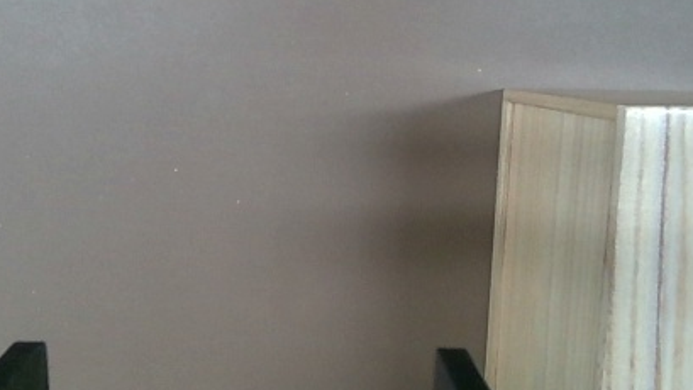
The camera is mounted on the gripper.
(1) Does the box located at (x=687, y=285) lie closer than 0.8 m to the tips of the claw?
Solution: yes
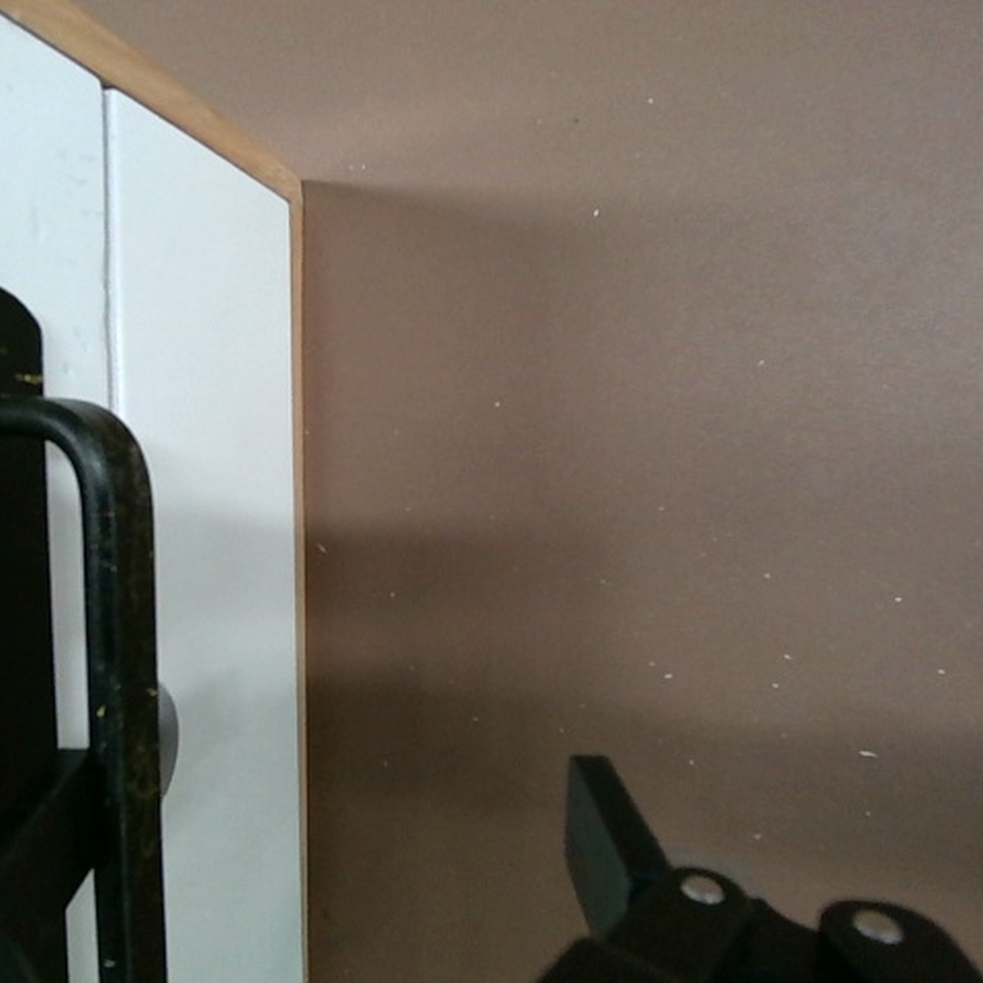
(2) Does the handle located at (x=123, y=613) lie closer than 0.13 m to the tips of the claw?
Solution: yes
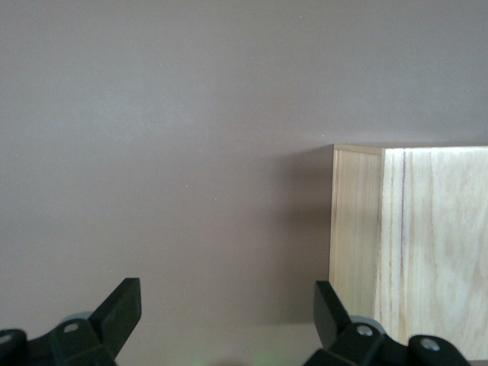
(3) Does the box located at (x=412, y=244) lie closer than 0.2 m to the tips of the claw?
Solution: no
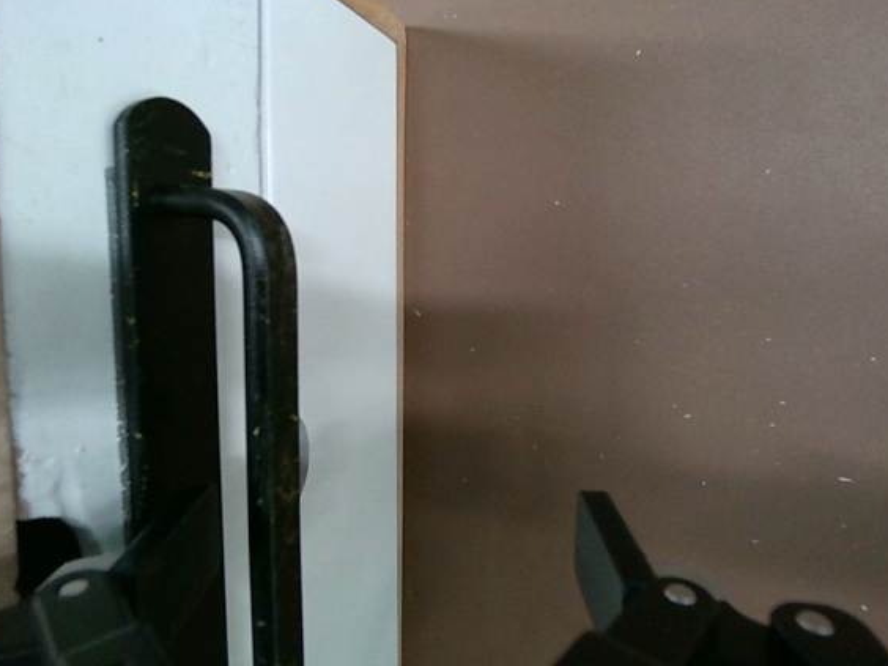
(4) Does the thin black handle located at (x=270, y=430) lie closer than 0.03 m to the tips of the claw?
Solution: no
